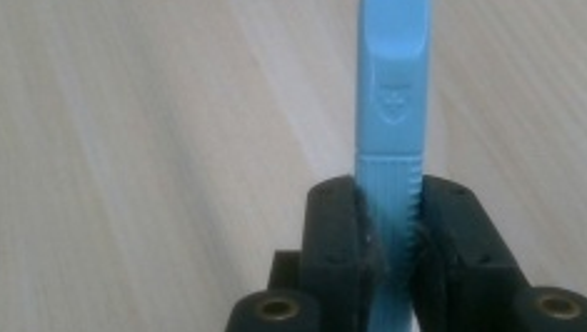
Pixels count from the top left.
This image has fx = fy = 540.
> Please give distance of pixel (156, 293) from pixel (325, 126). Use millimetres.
~95 millimeters
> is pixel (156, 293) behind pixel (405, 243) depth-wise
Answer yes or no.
yes
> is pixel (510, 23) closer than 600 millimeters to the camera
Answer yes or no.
yes
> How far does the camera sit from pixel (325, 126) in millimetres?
~231 millimeters
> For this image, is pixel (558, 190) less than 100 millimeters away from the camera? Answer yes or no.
no
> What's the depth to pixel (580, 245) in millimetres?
~213 millimeters
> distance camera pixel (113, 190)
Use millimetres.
~216 millimeters
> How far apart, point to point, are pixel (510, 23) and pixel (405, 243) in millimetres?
~198 millimeters
